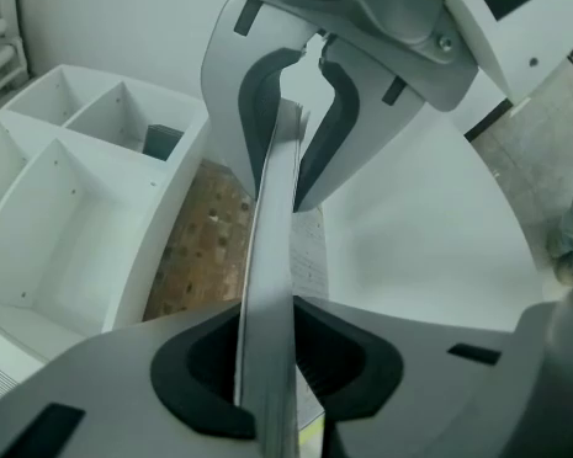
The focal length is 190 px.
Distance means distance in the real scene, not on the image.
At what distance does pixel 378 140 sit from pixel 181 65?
3.149 feet

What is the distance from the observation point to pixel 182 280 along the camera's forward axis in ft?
1.697

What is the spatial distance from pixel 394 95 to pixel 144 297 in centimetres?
54.3

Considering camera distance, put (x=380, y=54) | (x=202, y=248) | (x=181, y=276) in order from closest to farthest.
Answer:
(x=380, y=54) < (x=181, y=276) < (x=202, y=248)

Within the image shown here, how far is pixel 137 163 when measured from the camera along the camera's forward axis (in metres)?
0.300

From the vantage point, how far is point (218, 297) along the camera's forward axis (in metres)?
0.555

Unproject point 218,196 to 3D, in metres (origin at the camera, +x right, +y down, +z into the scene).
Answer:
(-0.264, -0.125, 0.687)

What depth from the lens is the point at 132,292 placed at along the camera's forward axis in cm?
26.2

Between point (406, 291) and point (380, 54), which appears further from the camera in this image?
point (406, 291)

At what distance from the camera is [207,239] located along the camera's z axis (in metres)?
0.606

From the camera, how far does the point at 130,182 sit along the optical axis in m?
0.348

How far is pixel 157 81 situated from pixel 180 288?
93.1 centimetres

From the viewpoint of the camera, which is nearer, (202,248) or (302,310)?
(302,310)

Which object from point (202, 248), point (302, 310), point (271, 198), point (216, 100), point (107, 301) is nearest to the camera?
point (216, 100)

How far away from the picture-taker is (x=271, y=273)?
0.098 metres

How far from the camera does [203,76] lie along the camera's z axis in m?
0.060

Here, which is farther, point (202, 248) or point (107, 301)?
point (202, 248)

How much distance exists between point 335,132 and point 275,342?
10.3 centimetres

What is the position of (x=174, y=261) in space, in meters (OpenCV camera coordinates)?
(-0.346, 0.110, 0.523)

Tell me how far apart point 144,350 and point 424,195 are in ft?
1.569

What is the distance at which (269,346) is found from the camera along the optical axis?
0.080 m

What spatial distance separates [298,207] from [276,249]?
2.9 cm

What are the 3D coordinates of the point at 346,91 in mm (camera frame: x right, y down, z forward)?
(28, -59, 67)
